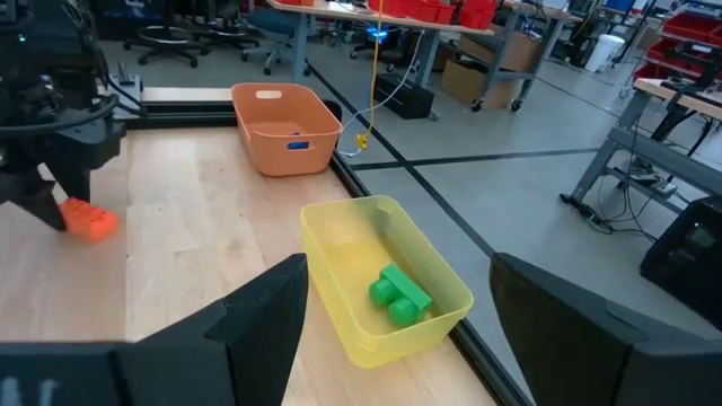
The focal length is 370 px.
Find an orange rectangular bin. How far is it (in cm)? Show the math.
Pixel: (284, 152)
Edge pixels: (239, 129), (340, 129)
Apparent span = 340 - 239 = 101 px
Real span ≈ 15.4 cm
Distance = focal length * real span / apparent span = 370 * 15.4 / 101 = 56.4 cm
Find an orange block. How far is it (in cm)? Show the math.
Pixel: (91, 223)
Edge pixels: (80, 236), (93, 205)
Apparent span = sqrt((93 - 80)^2 + (236 - 205)^2) = 34 px
Real span ≈ 3.6 cm
Distance = focal length * real span / apparent span = 370 * 3.6 / 34 = 39.2 cm
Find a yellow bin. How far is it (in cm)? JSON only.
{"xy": [362, 235], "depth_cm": 47.9}
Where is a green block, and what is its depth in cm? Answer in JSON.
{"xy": [395, 292], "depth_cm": 39.5}
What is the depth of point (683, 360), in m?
0.048
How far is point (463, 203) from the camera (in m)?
2.165
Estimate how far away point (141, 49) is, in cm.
329.8
